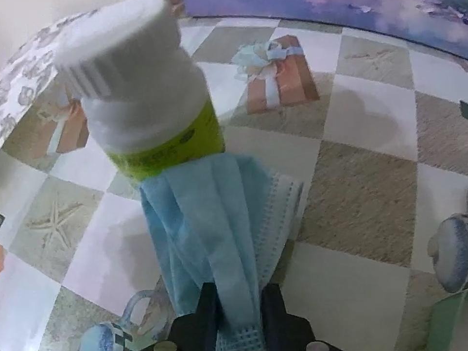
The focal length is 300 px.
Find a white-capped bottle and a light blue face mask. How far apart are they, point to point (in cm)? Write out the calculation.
White-capped bottle: pixel (139, 84), depth ~ 9.4 cm
Light blue face mask: pixel (217, 220), depth ~ 11.7 cm
Offset across the image ~ 5.5 cm
Depth offset = 11.7 - 9.4 = 2.3 cm
Distance = sqrt(offset across the image**2 + depth offset**2) = sqrt(5.5**2 + 2.3**2) = 6.0 cm
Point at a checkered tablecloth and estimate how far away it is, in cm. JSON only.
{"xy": [368, 182], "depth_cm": 15.4}
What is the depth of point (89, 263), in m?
0.16
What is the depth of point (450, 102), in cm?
16.9
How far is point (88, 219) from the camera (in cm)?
17.4
